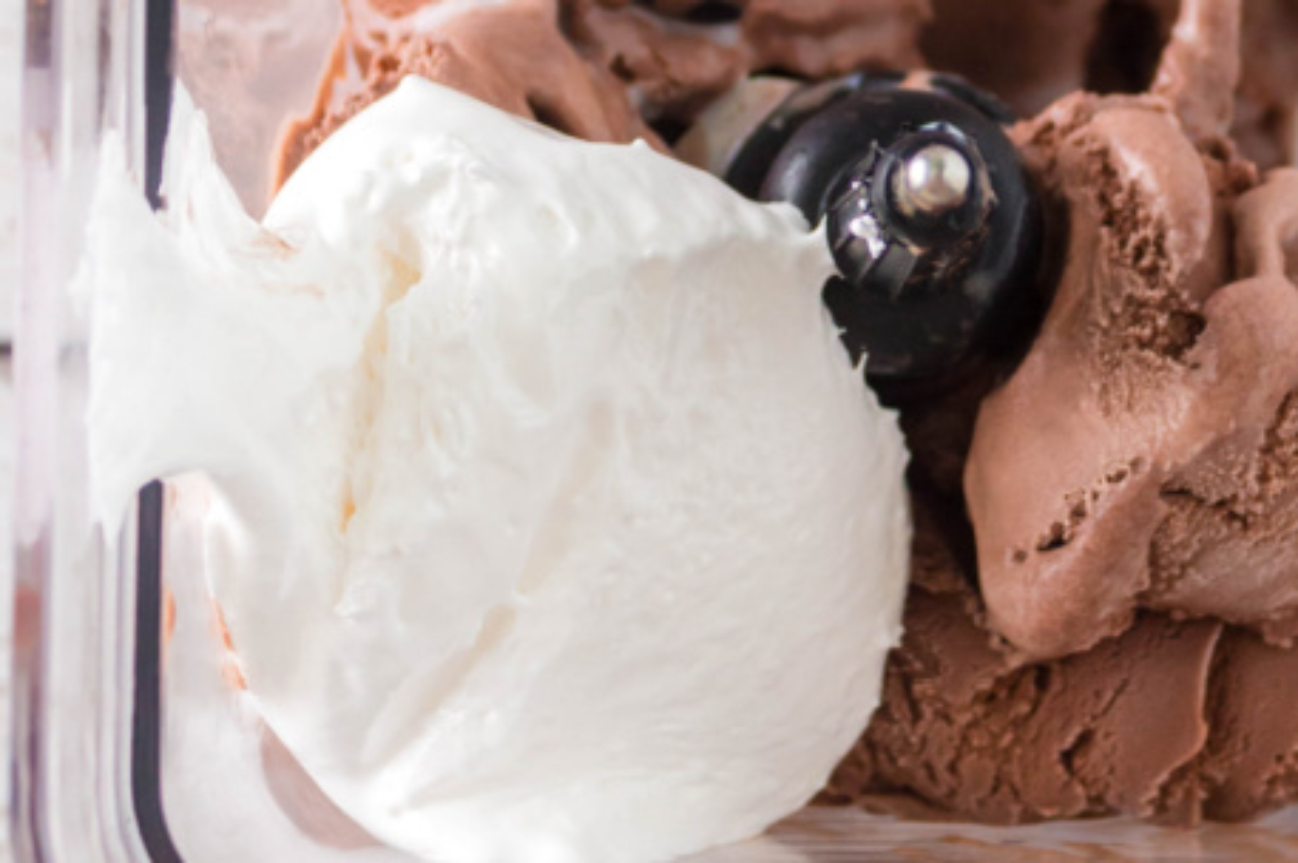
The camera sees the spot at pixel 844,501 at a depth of 45.2 centimetres.
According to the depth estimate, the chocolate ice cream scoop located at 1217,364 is 44.7 centimetres from the camera.
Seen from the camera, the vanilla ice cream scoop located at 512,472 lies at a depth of 43.1 centimetres.
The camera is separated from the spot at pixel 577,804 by 44.5 centimetres.
